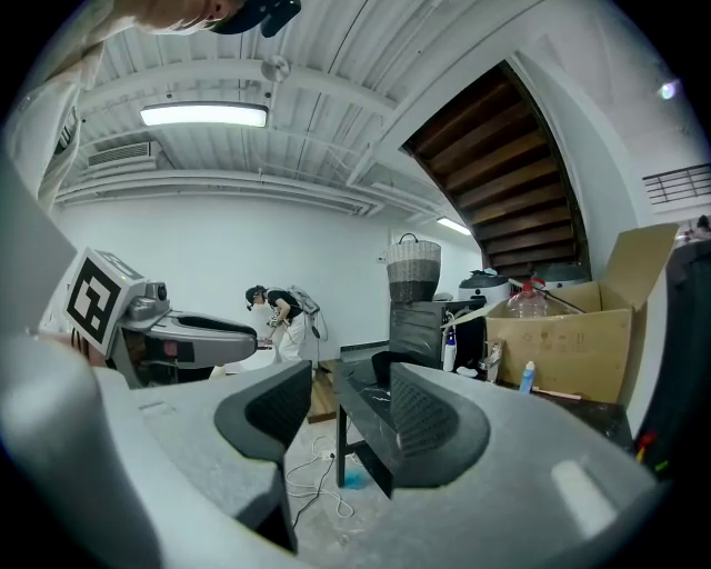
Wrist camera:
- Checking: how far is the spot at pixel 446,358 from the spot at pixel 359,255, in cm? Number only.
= 218.3
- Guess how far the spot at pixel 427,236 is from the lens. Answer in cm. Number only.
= 333.6
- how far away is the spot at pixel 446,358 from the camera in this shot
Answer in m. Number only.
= 0.651
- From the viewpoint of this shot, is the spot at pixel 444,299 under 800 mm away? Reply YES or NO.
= NO
